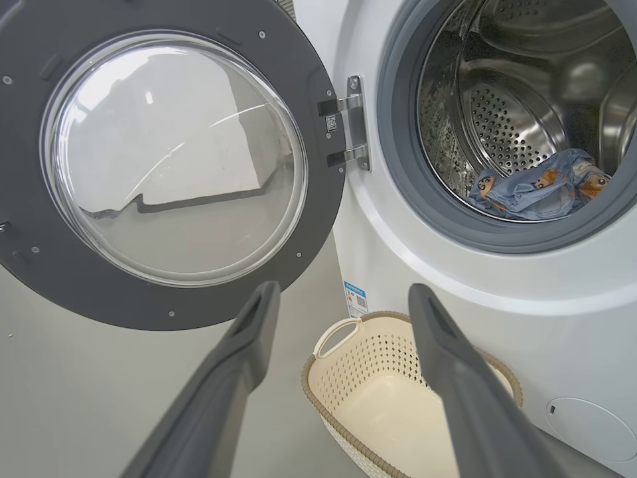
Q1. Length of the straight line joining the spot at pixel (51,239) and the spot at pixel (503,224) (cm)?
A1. 55.1 centimetres

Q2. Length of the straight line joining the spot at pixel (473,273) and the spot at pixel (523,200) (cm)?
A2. 12.6 centimetres

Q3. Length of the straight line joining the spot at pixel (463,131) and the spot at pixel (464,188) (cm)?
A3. 16.8 centimetres

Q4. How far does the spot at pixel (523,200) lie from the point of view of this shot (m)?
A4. 0.443 metres

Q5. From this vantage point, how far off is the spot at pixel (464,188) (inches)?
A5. 22.5 inches

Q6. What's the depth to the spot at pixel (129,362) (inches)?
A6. 30.3 inches

